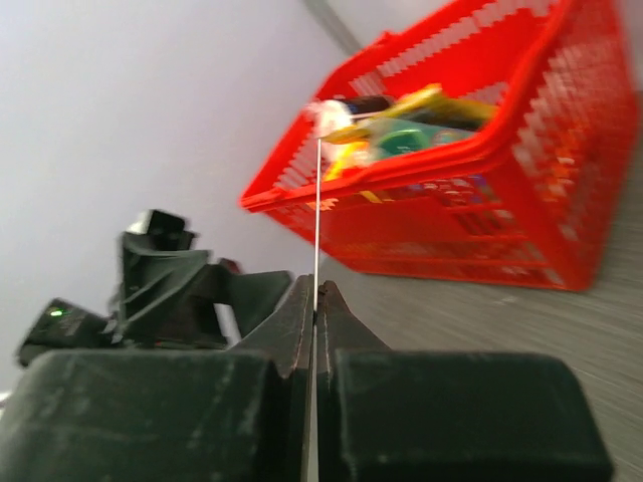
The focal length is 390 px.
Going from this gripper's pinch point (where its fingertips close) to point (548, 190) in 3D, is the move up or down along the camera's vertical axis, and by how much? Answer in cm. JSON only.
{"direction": "up", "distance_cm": 5.8}

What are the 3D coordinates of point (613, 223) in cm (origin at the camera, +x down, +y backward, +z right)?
(-1.8, -40.8, 30.4)

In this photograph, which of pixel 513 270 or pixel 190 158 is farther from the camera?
pixel 190 158

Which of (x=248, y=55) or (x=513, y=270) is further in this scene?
(x=248, y=55)

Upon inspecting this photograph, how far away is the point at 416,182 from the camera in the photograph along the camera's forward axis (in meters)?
0.311

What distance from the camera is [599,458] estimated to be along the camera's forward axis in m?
0.030

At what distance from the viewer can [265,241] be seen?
81.5cm

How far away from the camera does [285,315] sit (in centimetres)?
10.4

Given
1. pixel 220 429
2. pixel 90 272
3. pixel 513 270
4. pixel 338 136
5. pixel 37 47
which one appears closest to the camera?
pixel 220 429

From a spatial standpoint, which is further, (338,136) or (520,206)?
(338,136)

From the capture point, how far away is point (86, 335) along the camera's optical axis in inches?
12.92

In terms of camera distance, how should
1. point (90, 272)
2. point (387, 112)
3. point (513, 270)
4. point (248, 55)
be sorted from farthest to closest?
point (248, 55), point (90, 272), point (387, 112), point (513, 270)

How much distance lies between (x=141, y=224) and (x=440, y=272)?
35.4 centimetres

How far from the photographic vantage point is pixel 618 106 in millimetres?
398

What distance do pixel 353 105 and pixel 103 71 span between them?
16.30 inches

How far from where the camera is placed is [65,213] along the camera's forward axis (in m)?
0.648

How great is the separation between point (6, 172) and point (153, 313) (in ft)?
1.737

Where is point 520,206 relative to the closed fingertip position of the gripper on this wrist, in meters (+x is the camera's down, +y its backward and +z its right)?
(-0.045, -0.154, 0.156)

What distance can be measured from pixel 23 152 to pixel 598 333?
796 mm

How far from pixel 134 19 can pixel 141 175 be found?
255 millimetres

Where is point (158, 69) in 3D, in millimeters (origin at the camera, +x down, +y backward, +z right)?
(-296, -676, -285)

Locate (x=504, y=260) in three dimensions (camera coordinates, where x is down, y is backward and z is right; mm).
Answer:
(20, -395, 184)

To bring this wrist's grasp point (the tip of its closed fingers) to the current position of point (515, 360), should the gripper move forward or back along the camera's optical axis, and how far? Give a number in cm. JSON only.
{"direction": "back", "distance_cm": 11.5}

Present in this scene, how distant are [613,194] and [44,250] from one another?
0.804m

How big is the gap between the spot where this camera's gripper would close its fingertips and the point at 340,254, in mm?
474

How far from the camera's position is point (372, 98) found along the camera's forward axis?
2.016ft

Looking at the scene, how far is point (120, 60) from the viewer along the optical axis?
64.6cm
